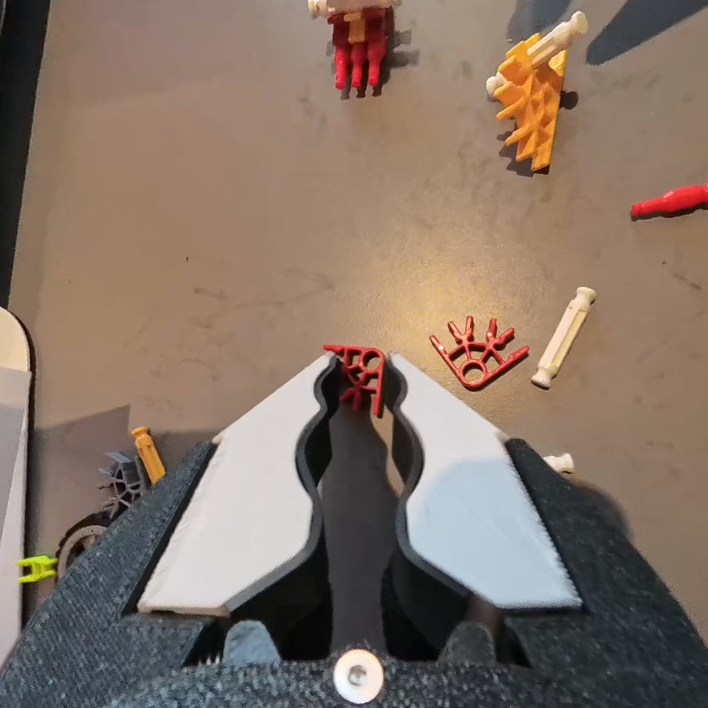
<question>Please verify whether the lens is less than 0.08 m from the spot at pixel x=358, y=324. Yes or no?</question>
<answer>No</answer>
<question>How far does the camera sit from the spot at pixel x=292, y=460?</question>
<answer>It's 0.088 m away.</answer>
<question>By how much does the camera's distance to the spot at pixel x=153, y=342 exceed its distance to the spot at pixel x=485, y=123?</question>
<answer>The spot at pixel x=153, y=342 sits 0.026 m further back.</answer>
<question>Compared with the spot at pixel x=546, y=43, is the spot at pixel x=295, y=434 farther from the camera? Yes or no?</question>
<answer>No</answer>
